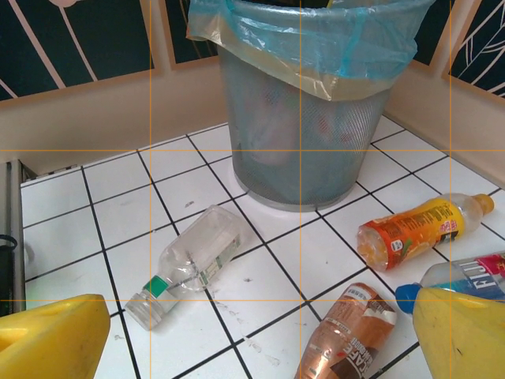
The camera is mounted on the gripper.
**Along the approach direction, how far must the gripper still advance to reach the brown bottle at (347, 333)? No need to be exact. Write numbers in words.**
Fourteen centimetres

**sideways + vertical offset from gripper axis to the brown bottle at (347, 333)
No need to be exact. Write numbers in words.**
Right: nine centimetres / down: eighteen centimetres

